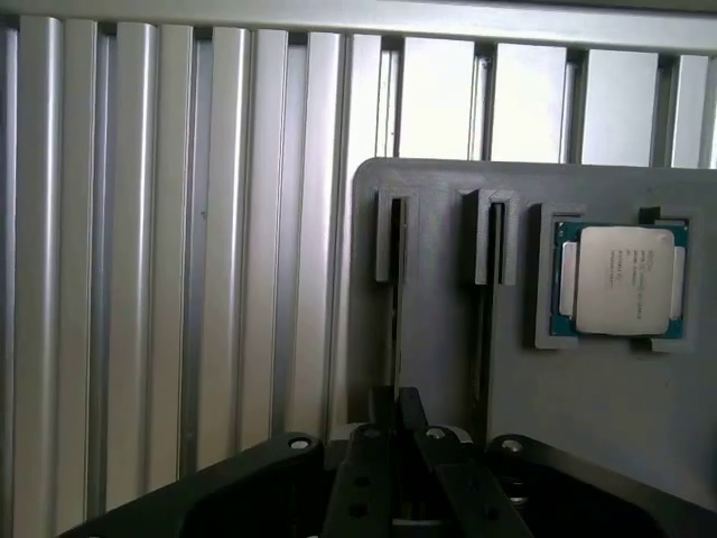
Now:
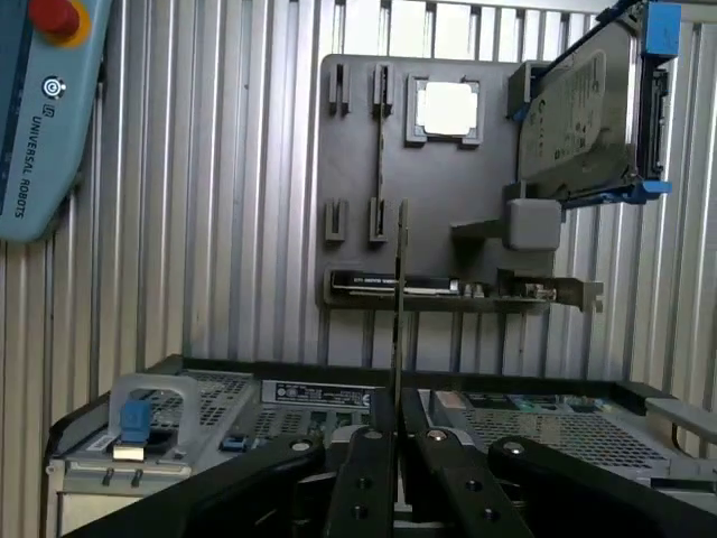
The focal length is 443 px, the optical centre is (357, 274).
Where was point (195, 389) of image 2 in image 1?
out of view
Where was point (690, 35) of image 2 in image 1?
out of view
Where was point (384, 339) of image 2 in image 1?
out of view
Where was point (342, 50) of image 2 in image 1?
[397, 147]
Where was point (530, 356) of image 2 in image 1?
out of view
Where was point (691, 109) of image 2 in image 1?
out of view
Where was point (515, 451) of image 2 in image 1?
on the gripper
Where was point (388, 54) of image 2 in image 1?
[489, 153]
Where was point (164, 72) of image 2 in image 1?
[42, 195]
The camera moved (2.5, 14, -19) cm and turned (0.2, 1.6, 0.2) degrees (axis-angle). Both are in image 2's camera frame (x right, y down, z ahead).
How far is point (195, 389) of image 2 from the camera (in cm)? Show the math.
Same point in image 1: out of view, so can't triangulate
Depth ~ 25.3 cm
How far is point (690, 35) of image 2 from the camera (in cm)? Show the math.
Same point in image 1: out of view, so can't triangulate
Depth ~ 39.4 cm
